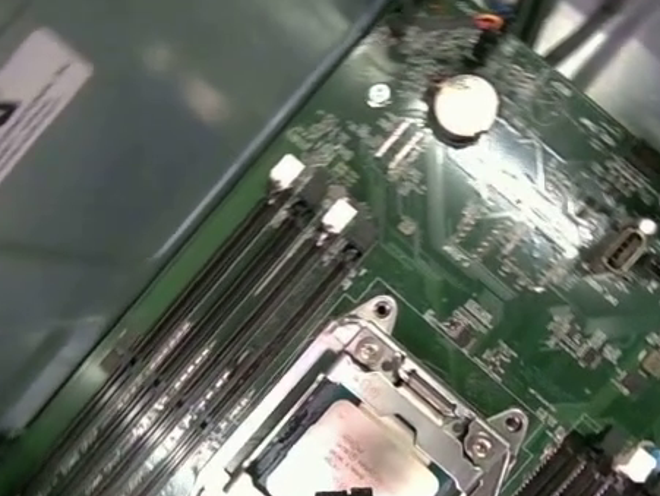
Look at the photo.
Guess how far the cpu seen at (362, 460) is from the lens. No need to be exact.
I'd estimate 176 millimeters.
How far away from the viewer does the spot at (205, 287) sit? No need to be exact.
It's roughly 186 millimeters from the lens.
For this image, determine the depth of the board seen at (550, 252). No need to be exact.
I'd estimate 189 millimeters.
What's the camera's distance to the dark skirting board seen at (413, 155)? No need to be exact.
I don't see any dark skirting board in this image.
